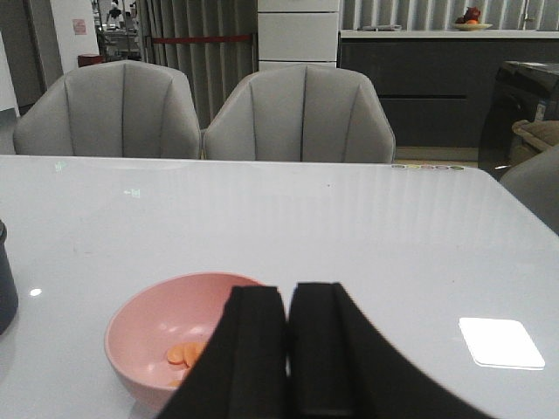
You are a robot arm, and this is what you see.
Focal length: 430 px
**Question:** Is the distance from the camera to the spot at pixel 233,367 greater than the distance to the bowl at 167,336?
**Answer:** no

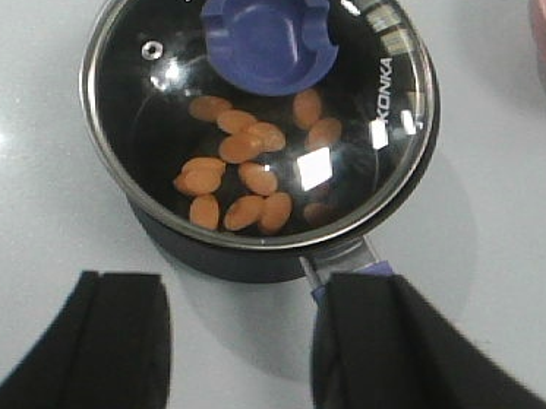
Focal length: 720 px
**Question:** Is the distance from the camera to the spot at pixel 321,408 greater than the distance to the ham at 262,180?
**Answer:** no

